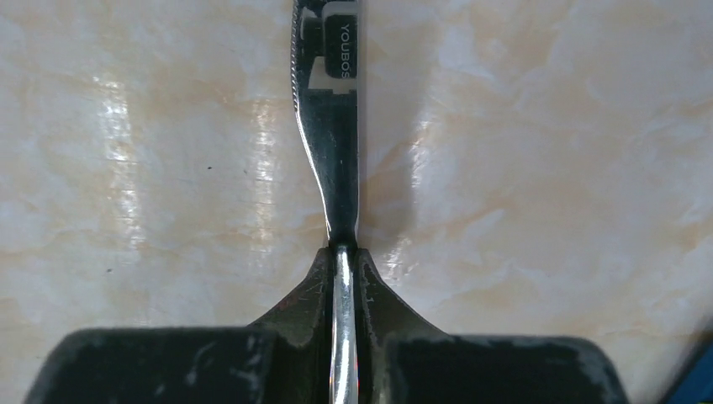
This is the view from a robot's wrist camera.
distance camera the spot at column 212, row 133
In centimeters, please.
13.2 cm
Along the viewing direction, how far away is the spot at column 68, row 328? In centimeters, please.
17.1 cm
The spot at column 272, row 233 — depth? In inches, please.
5.8 in
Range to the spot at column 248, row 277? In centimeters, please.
15.7 cm
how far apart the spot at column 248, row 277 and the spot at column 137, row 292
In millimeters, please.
52 mm
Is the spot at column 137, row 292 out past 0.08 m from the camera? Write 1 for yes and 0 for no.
1
